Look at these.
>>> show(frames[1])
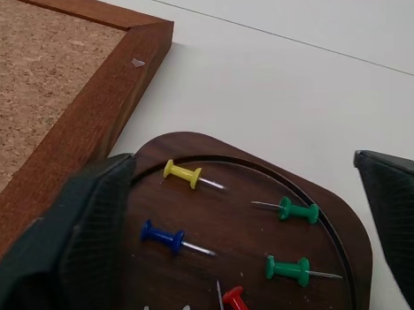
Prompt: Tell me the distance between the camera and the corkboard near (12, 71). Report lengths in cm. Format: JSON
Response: {"answer_cm": 15.4}

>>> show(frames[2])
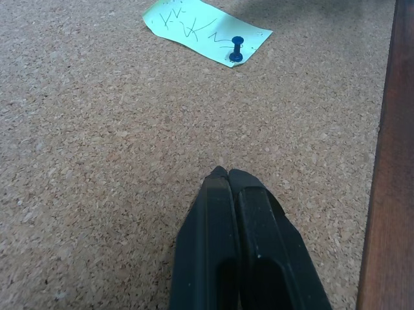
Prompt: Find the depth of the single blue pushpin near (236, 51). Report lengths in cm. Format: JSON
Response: {"answer_cm": 14.4}

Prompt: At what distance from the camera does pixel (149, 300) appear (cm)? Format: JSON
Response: {"answer_cm": 8.0}

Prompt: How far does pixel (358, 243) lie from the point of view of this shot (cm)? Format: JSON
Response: {"answer_cm": 9.4}

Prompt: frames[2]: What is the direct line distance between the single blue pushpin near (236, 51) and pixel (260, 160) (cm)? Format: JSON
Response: {"answer_cm": 7.0}

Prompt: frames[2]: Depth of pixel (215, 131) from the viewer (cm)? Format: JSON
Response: {"answer_cm": 11.9}

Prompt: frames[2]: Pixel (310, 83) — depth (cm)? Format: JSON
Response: {"answer_cm": 14.2}

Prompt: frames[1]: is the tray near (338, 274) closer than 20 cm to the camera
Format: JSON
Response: {"answer": true}

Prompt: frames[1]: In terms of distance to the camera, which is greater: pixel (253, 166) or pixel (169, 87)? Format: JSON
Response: {"answer": "pixel (169, 87)"}

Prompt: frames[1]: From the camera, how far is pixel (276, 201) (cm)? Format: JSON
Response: {"answer_cm": 14.4}

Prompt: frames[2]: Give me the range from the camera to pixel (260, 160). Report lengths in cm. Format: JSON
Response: {"answer_cm": 11.1}

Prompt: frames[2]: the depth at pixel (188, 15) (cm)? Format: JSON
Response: {"answer_cm": 17.3}

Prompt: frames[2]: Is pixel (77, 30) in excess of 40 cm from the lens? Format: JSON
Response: {"answer": false}

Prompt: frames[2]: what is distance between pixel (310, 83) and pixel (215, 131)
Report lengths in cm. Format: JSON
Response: {"answer_cm": 6.6}

